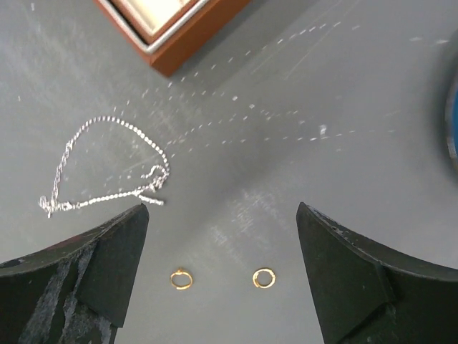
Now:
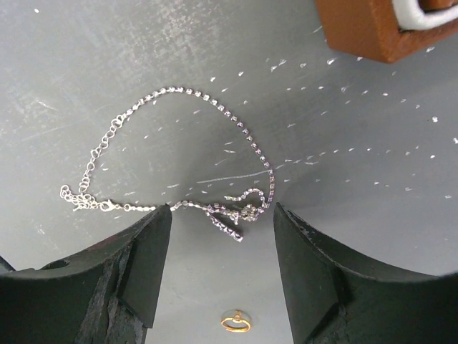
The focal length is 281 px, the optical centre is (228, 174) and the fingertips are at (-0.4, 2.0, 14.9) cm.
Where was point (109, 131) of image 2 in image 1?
[65, 152]
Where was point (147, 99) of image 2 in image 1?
[83, 128]
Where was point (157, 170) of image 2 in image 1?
[97, 170]
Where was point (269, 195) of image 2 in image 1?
[166, 167]
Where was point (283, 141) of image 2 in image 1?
[162, 132]
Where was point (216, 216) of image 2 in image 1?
[142, 194]
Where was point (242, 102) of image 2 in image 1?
[133, 116]
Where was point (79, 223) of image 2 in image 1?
[54, 224]
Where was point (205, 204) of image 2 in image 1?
[132, 190]
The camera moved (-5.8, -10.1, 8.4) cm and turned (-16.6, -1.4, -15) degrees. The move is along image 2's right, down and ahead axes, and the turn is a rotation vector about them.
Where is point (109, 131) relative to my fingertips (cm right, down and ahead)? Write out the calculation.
Same point in image 1: (65, 152)
Lens distortion: small
With the camera's turn undone = (65, 152) rotated by (16.6, 1.4, 15) degrees = (83, 22)
Disparity in y = 22 - 131 = -109 px
Pixels from centre = 22 - 174 = -152 px
Depth = (focal length * move down - pixels from centre * move ahead) / disparity = (281 * (-10.1) - (-152) * 8.4) / (-109) = (-2838.1 - (-1276.8)) / (-109) = -1561.3 / (-109) = 14.3 cm
Right of the camera = (x - centre x) * depth / focal length = (109 - 228) * 14.3 / 281 = -6.1 cm
Down from the camera = (y - centre y) * depth / focal length = (131 - 174) * 14.3 / 281 = -2.2 cm
From the fingertips = (right, down, depth) - fingertips = (-6.1, -2.2, 14.3) - (-0.4, 2.0, 14.9) = (-5.7, -4.2, -0.6) cm
Between the fingers? no
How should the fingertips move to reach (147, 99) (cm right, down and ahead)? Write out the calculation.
Same point in image 1: (83, 128)
Lens distortion: small
With the camera's turn undone = (83, 128) rotated by (16.6, 1.4, 15) degrees = (105, -1)
Disparity in y = -1 - 99 = -100 px
Pixels from centre = -1 - 174 = -175 px
Depth = (focal length * move down - pixels from centre * move ahead) / disparity = (281 * (-10.1) - (-175) * 8.4) / (-100) = (-2838.1 - (-1470)) / (-100) = -1368.1 / (-100) = 13.7 cm
Right of the camera = (x - centre x) * depth / focal length = (147 - 228) * 13.7 / 281 = -3.9 cm
Down from the camera = (y - centre y) * depth / focal length = (99 - 174) * 13.7 / 281 = -3.7 cm
From the fingertips = (right, down, depth) - fingertips = (-3.9, -3.7, 13.7) - (-0.4, 2.0, 14.9) = (-3.5, -5.7, -1.2) cm
Between the fingers? no
